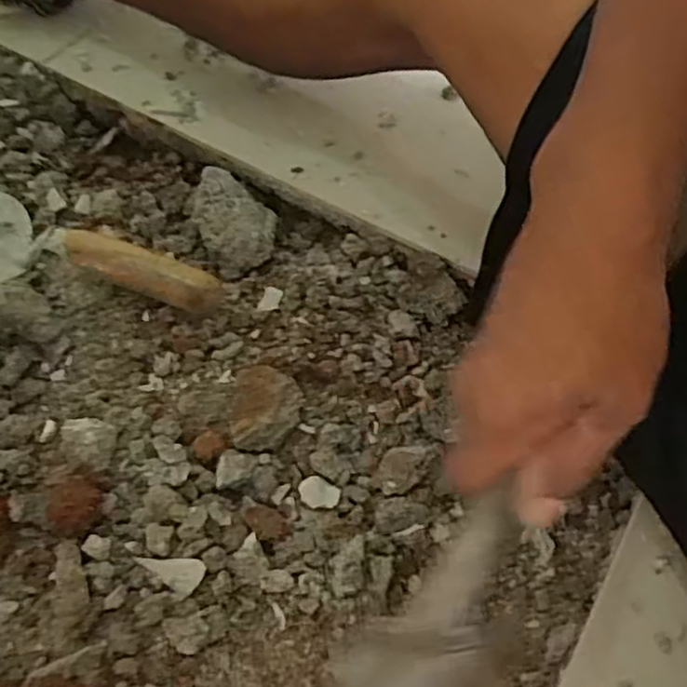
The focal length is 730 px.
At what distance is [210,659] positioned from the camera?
0.422 meters

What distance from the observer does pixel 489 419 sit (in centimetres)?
30.2

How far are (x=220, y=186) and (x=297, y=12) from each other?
0.457 ft

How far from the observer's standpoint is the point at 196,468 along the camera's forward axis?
47.5cm

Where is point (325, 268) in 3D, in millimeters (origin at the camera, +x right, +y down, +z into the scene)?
(-14, -58, 568)

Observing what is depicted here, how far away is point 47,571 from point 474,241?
0.371 metres

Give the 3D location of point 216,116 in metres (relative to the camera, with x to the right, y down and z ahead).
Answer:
(-0.109, -0.194, 0.625)

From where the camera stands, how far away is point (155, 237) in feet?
1.878

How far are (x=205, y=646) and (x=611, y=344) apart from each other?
11.46 inches

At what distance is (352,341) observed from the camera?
21.40 inches

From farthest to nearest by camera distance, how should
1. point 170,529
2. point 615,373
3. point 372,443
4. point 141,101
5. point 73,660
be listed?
point 141,101 → point 372,443 → point 170,529 → point 73,660 → point 615,373

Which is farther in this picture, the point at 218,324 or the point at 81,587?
the point at 218,324

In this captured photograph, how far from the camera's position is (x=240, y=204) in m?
0.575

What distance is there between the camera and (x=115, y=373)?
51.1 centimetres

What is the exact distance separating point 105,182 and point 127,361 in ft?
0.643

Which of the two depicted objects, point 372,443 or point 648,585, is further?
point 372,443

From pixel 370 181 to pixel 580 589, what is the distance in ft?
1.103

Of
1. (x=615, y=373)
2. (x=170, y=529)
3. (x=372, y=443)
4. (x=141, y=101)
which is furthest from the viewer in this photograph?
(x=141, y=101)

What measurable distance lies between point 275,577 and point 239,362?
154 millimetres

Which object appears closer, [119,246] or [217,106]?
[119,246]

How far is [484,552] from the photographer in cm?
31.9

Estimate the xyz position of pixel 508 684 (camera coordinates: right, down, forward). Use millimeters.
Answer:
(98, 203, 435)

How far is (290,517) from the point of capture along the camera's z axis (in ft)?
1.555
